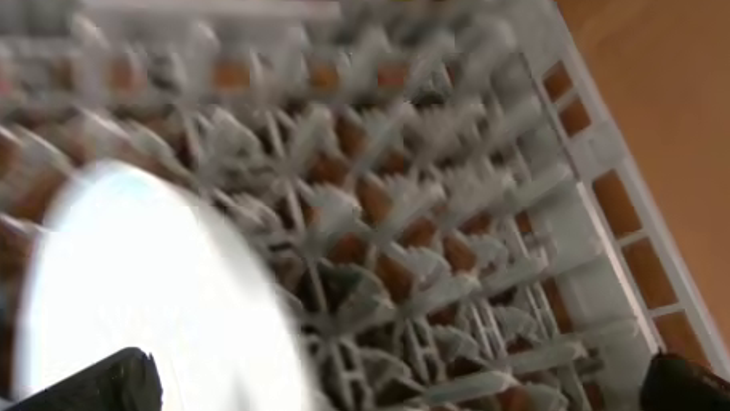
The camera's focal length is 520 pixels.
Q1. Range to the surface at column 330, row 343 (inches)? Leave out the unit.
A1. 12.1

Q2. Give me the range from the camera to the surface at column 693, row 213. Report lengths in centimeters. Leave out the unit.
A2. 45.7

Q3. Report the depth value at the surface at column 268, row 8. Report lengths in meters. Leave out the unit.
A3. 0.335

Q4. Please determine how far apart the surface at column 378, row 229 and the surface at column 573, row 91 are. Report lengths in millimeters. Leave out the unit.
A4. 182

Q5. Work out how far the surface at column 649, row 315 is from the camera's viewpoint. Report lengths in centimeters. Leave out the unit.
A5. 34.7

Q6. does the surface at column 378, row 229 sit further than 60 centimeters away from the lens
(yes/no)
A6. no

